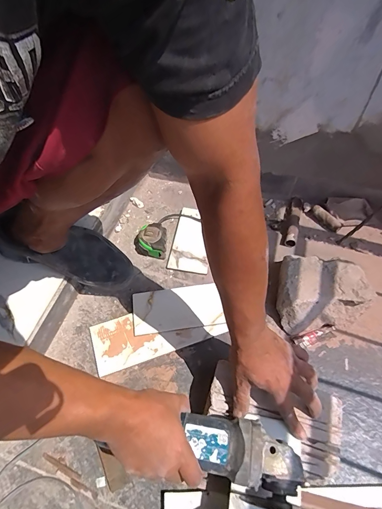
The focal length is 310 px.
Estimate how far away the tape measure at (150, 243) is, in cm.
71.6
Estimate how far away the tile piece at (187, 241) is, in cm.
73.2
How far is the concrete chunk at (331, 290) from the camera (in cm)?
61.3
